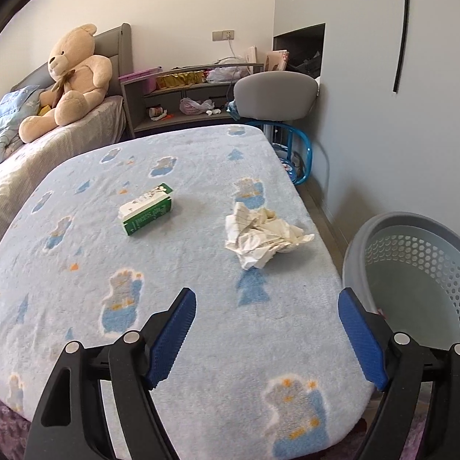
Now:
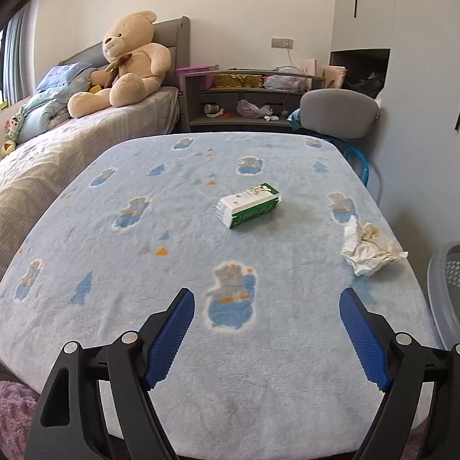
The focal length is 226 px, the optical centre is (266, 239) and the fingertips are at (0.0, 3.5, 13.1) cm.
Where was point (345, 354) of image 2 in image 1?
[224, 360]
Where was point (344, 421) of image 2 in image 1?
[223, 435]
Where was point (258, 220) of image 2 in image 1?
[155, 222]
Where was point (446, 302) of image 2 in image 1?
[360, 284]
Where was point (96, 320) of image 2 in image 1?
[31, 335]
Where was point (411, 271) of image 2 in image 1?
[327, 255]
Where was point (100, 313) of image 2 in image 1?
[33, 329]
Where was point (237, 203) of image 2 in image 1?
[131, 209]
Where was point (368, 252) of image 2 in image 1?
[252, 241]
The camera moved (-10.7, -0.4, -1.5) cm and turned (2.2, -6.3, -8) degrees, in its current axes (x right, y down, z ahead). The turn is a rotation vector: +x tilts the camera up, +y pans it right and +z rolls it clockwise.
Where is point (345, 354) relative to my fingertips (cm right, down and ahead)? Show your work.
In image 1: (224, 360)
Lens distortion: too large to triangulate
Estimated depth ≈ 18.6 cm
Right of the camera ≈ 7.5 cm
Down from the camera ≈ 11.0 cm
Offset = (right, down, depth) − fingertips = (7.5, 11.0, 18.6) − (0.0, 3.5, 13.1) = (7.5, 7.5, 5.5) cm
Between the fingers? no
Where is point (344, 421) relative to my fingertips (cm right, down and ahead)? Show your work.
In image 1: (223, 435)
Lens distortion: too large to triangulate
Estimated depth ≈ 13.7 cm
Right of the camera ≈ 6.6 cm
Down from the camera ≈ 15.6 cm
Offset = (right, down, depth) − fingertips = (6.6, 15.6, 13.7) − (0.0, 3.5, 13.1) = (6.6, 12.1, 0.6) cm
Between the fingers? no
